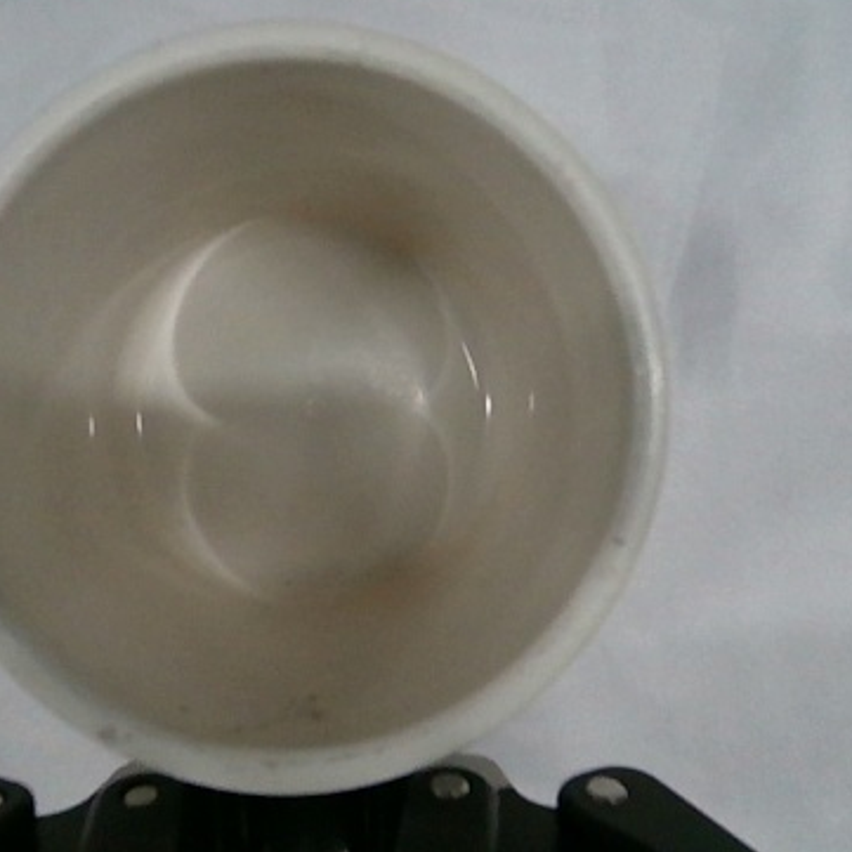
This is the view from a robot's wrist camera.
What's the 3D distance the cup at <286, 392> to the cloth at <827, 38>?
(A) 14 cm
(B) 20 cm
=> A
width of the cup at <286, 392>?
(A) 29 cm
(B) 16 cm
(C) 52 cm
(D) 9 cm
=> D
